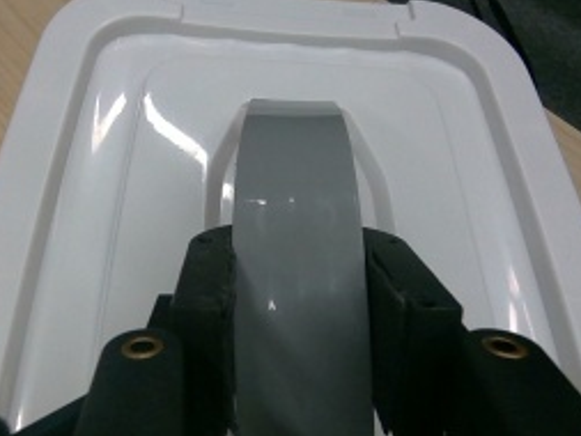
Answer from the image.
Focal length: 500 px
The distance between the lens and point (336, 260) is 3.7in.
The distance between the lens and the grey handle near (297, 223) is 3.8in.
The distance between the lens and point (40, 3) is 13.9in.
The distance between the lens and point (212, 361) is 2.9in.
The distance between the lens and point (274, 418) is 3.4in.
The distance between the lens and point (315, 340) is 3.5in.
